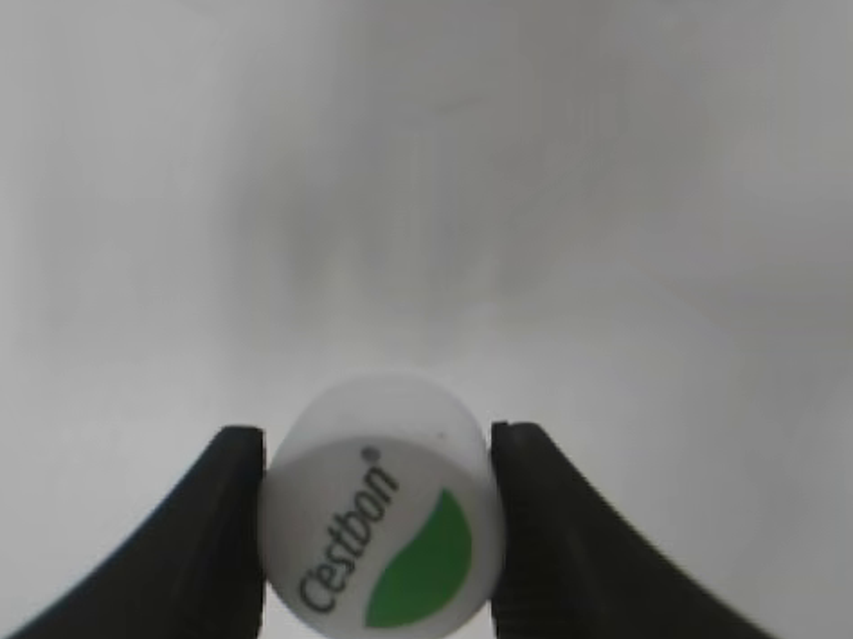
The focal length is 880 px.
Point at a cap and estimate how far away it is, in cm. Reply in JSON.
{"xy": [382, 537], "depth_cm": 10.0}
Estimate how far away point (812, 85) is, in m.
0.139
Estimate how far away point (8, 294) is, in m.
0.149
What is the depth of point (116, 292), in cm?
14.8
